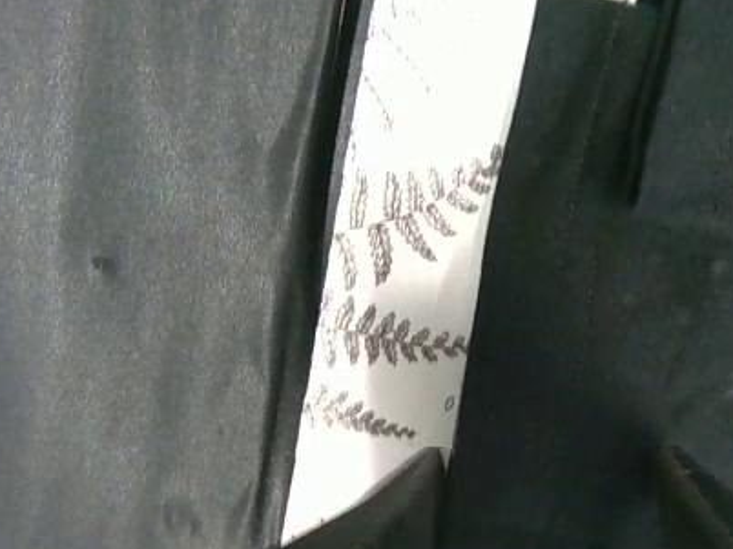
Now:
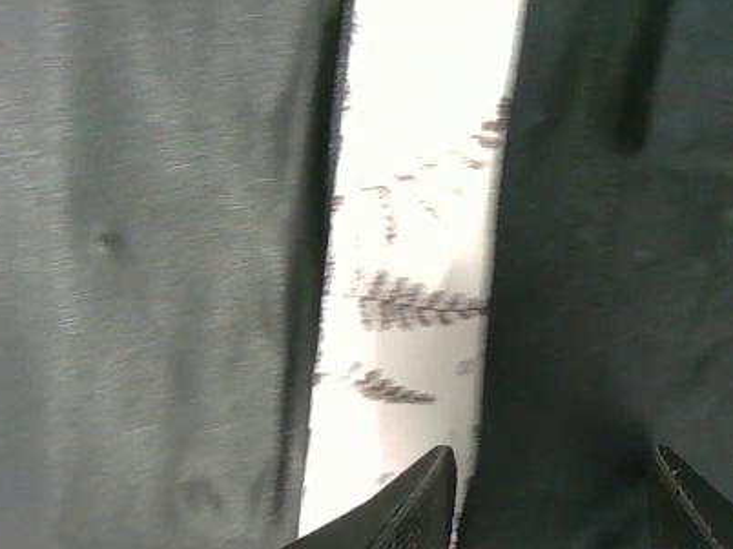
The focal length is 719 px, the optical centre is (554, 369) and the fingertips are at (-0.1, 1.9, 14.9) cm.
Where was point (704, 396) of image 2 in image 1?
[682, 441]
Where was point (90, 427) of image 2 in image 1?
[71, 446]
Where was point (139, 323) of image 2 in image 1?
[127, 346]
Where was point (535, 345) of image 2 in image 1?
[519, 379]
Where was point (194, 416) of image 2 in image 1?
[176, 440]
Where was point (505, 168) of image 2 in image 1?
[498, 212]
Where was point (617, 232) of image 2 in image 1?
[605, 277]
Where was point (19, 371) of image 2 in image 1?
[3, 388]
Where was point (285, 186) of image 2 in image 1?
[280, 220]
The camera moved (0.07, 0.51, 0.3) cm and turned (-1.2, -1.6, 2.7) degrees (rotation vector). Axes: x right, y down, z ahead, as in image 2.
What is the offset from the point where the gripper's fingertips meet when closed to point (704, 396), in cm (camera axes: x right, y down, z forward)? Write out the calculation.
Same point in image 1: (682, 441)
Lens distortion: small
With the camera's turn undone = (682, 441) rotated by (1.2, 1.6, -2.7) degrees = (705, 420)
Shift in y = 420 - 396 = 24 px
Pixels from centre = 420 - 369 = 51 px
Depth = (focal length * move down - pixels from centre * move ahead) / shift = (719 * 0.51 - 51 * 0.3) / 24 = (366.69 - 15.3) / 24 = 351.39 / 24 = 14.6 cm
Right of the camera = (x - centre x) * depth / focal length = (704 - 554) * 14.6 / 719 = 3.0 cm
Down from the camera = (y - centre y) * depth / focal length = (396 - 369) * 14.6 / 719 = 0.5 cm
Offset = (right, down, depth) - fingertips = (3.0, 0.5, 14.6) - (-0.1, 1.9, 14.9) = (3.1, -1.4, -0.3) cm
If I closed now, would that point be between the fingertips? maybe
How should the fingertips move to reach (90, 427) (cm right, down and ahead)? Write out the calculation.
Same point in image 1: (71, 446)
Lens distortion: small
With the camera's turn undone = (71, 446) rotated by (1.2, 1.6, -2.7) degrees = (104, 451)
Shift in y = 451 - 427 = 24 px
Pixels from centre = 451 - 369 = 82 px
Depth = (focal length * move down - pixels from centre * move ahead) / shift = (719 * 0.51 - 82 * 0.3) / 24 = (366.69 - 24.6) / 24 = 342.09 / 24 = 14.3 cm
Right of the camera = (x - centre x) * depth / focal length = (90 - 554) * 14.3 / 719 = -9.2 cm
Down from the camera = (y - centre y) * depth / focal length = (427 - 369) * 14.3 / 719 = 1.2 cm
Offset = (right, down, depth) - fingertips = (-9.2, 1.2, 14.3) - (-0.1, 1.9, 14.9) = (-9.1, -0.7, -0.6) cm
If I closed now, would that point be between the fingertips? no
